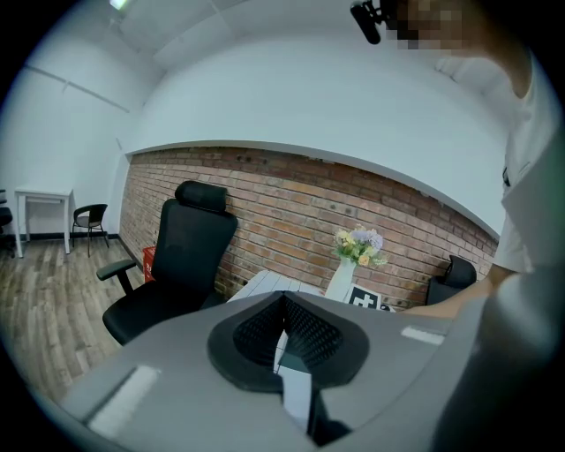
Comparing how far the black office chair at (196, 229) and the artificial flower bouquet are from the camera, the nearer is the artificial flower bouquet.
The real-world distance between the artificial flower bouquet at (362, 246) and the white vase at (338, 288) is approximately 219 mm.
